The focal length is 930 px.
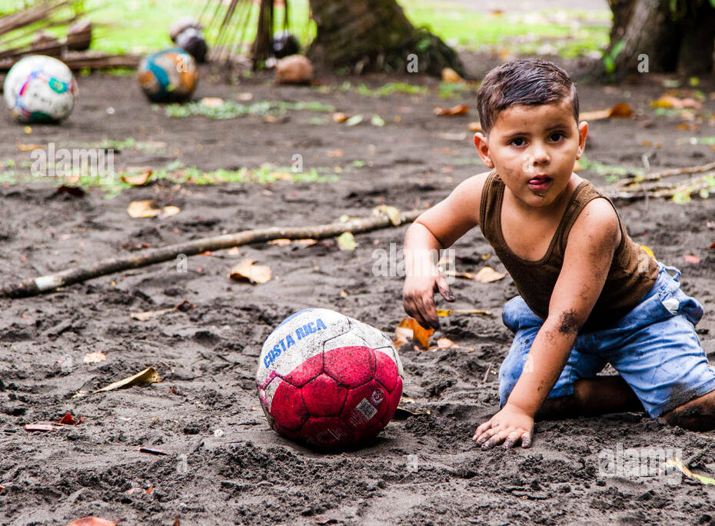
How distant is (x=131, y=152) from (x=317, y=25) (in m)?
3.55

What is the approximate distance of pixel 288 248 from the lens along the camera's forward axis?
4.56 m

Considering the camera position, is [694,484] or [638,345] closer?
[694,484]

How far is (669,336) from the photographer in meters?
2.80

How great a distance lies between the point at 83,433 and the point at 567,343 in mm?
1387

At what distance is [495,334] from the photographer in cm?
356

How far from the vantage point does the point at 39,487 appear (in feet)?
7.61

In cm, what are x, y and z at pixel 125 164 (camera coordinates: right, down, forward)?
(-144, -61, 597)

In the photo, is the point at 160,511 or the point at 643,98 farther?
the point at 643,98

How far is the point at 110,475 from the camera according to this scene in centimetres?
238

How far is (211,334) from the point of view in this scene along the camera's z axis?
3.51m

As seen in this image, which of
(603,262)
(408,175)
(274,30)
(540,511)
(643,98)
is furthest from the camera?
(274,30)

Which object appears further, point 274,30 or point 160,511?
point 274,30

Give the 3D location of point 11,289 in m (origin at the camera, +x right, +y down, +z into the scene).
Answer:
(-1.38, 0.11, 3.83)

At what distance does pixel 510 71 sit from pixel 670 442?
1.13 meters

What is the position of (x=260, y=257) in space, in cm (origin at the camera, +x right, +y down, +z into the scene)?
(-45, -3, 443)

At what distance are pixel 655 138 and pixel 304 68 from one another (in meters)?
3.48

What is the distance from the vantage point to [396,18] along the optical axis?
918 cm

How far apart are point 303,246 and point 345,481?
2301 millimetres

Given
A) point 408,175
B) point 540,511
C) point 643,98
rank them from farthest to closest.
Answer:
point 643,98, point 408,175, point 540,511

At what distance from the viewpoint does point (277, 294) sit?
155 inches

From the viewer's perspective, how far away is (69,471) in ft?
7.87

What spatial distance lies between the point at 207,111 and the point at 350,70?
2.01 m
